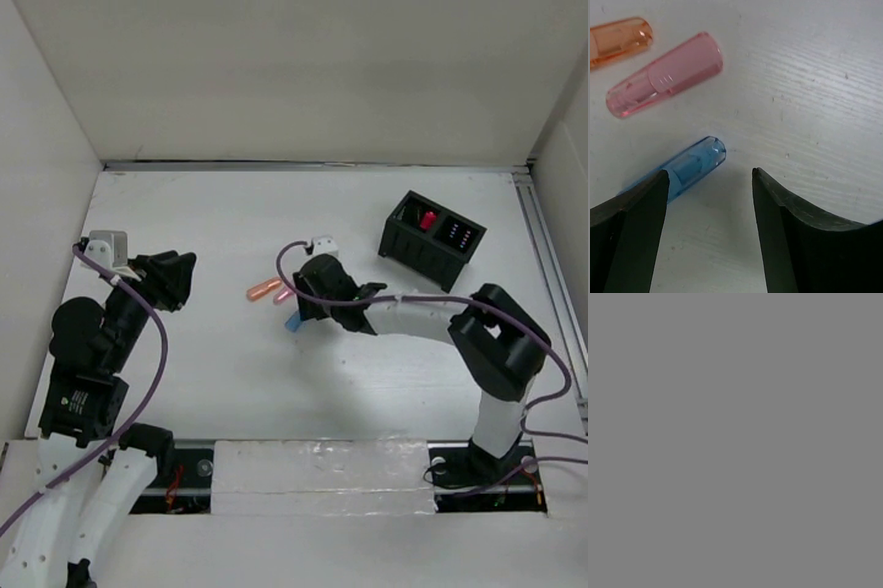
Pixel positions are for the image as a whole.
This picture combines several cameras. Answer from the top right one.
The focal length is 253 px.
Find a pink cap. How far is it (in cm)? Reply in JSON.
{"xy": [667, 72], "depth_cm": 16.3}
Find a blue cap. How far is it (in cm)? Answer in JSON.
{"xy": [693, 166], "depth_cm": 16.6}
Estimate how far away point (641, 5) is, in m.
0.172
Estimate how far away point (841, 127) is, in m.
0.167
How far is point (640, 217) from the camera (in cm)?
9.6
